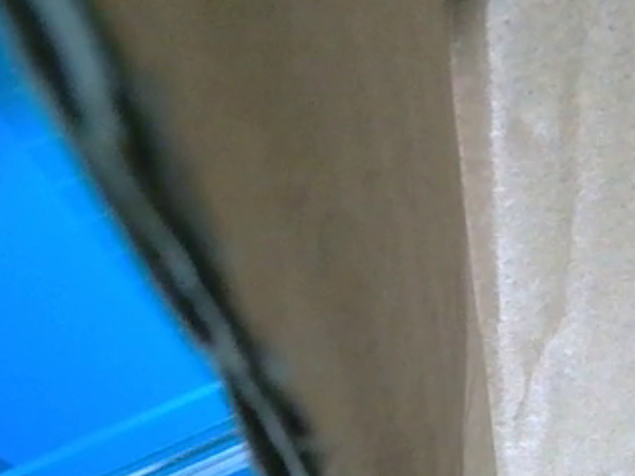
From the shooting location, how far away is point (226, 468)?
80.2cm

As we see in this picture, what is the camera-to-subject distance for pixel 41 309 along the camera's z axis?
629 millimetres

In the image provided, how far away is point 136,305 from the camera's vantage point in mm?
657

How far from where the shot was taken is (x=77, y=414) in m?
0.73

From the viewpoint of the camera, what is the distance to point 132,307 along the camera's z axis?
0.66m

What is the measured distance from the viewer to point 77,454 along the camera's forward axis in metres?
0.77

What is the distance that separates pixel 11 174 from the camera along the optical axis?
0.54 meters
